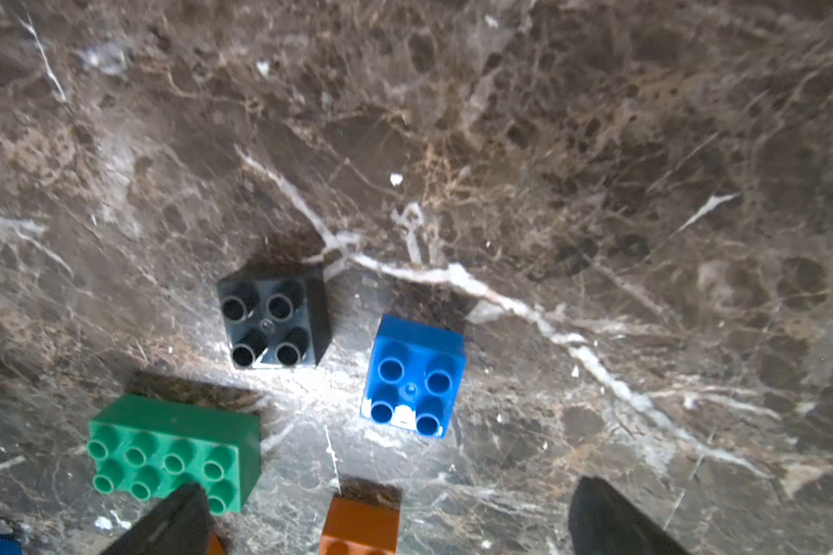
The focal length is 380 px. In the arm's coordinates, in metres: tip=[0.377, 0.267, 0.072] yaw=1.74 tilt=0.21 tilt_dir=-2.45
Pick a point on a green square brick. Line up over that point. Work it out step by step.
Green square brick: at (158, 445)
Where the gripper would land: (407, 407)
Error right in the image: about -0.101 m
Error up in the image: about -0.026 m
Image right, in the arm's axes = (cos(yaw), sin(yaw)) = (cos(1.74), sin(1.74)) = (-0.168, 0.986)
Image up, in the arm's axes = (-sin(yaw), cos(yaw)) = (-0.986, -0.168)
Move = error right * image right + error up * image up = -0.101 * (-0.168, 0.986) + (-0.026) * (-0.986, -0.168) = (0.043, -0.095) m
Goal = tip + move = (0.377, 0.267) + (0.043, -0.095) = (0.420, 0.172) m
Distance to move = sqrt(0.043^2 + (-0.095)^2) = 0.104 m
Lined up to begin with (within 0.02 m)? 0.104 >= 0.02, so no
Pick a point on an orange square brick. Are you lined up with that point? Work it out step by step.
Orange square brick: at (357, 546)
Where the gripper would land: (407, 407)
Error right in the image: about -0.020 m
Error up in the image: about -0.067 m
Image right, in the arm's axes = (cos(yaw), sin(yaw)) = (cos(1.74), sin(1.74)) = (-0.168, 0.986)
Image up, in the arm's axes = (-sin(yaw), cos(yaw)) = (-0.986, -0.168)
Move = error right * image right + error up * image up = -0.020 * (-0.168, 0.986) + (-0.067) * (-0.986, -0.168) = (0.069, -0.008) m
Goal = tip + move = (0.377, 0.267) + (0.069, -0.008) = (0.446, 0.259) m
Distance to move = sqrt(0.069^2 + (-0.008)^2) = 0.069 m
Lined up (within 0.02 m)? 0.069 >= 0.02, so no
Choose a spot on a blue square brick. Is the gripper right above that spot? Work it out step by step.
Blue square brick: at (418, 355)
Where the gripper would land: (407, 407)
Error right in the image: about 0.003 m
Error up in the image: about 0.018 m
Image right, in the arm's axes = (cos(yaw), sin(yaw)) = (cos(1.74), sin(1.74)) = (-0.168, 0.986)
Image up, in the arm's axes = (-sin(yaw), cos(yaw)) = (-0.986, -0.168)
Move = error right * image right + error up * image up = 0.003 * (-0.168, 0.986) + 0.018 * (-0.986, -0.168) = (-0.018, 0.000) m
Goal = tip + move = (0.377, 0.267) + (-0.018, 0.000) = (0.359, 0.267) m
Distance to move = sqrt((-0.018)^2 + 0.000^2) = 0.018 m
Lined up (within 0.02 m)? 0.018 < 0.02, so yes
